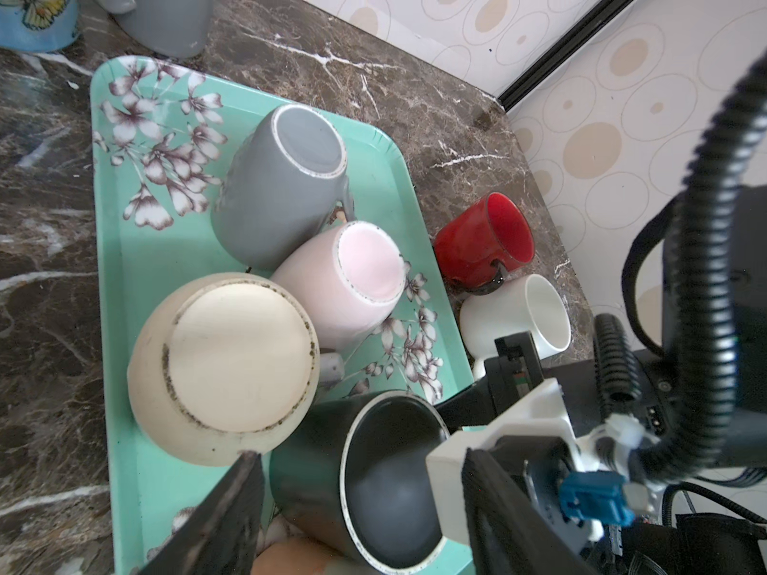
Seen from the camera, in which direction would pushing the cream mug located at <225, 363> sideways first bring it nearer to the pink mug located at <355, 280>: right or left? Right
If I tell someone to run a cable straight from the camera to one object, which needs less cable, the cream mug located at <225, 363> or the grey mug located at <274, 198>? The cream mug
If you push the cream mug located at <225, 363> sideways from its right side, as seen from the camera, does it move away from the gripper or toward the gripper? Away from the gripper
If a torch held at the camera lights two identical objects, which ends up lit more strongly, the cream mug located at <225, 363> or the grey mug located at <274, 198>? The cream mug
